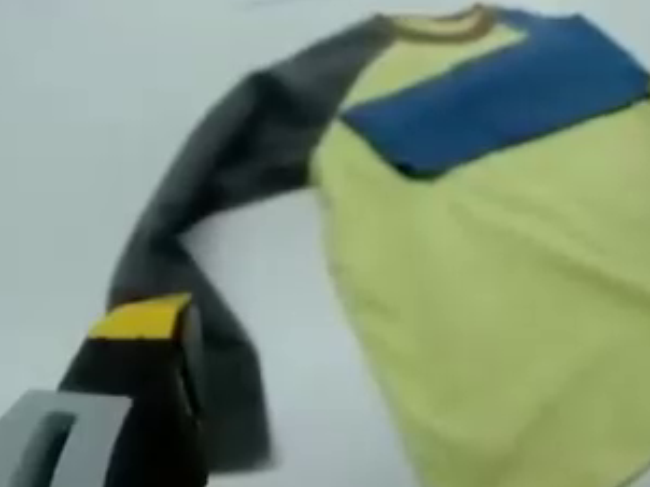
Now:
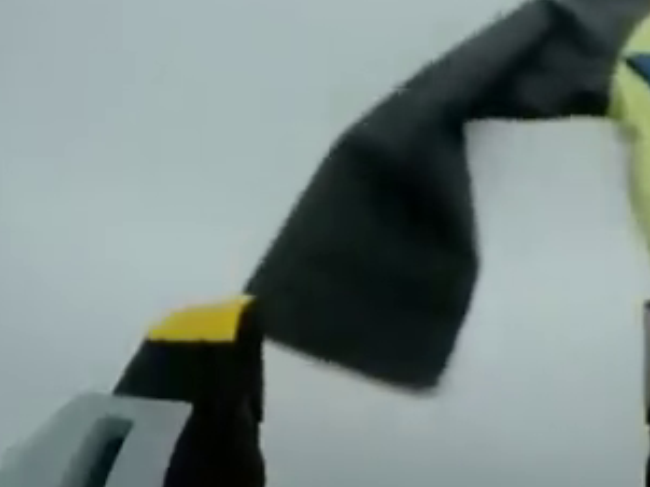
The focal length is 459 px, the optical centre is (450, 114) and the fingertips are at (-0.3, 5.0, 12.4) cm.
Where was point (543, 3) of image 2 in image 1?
[253, 81]
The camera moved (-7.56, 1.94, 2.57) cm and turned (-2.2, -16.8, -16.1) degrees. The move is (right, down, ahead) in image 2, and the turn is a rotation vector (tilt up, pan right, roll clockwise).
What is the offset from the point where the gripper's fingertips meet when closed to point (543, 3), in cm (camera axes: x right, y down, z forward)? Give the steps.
In image 1: (253, 81)
Lens distortion: too large to triangulate
Depth ≈ 33.8 cm
Right of the camera ≈ 7.1 cm
Down from the camera ≈ -8.4 cm
From the fingertips = (right, down, depth) − fingertips = (7.1, -8.4, 33.8) − (-0.3, 5.0, 12.4) = (7.4, -13.4, 21.4) cm
If I closed now, would that point be between the fingertips? no
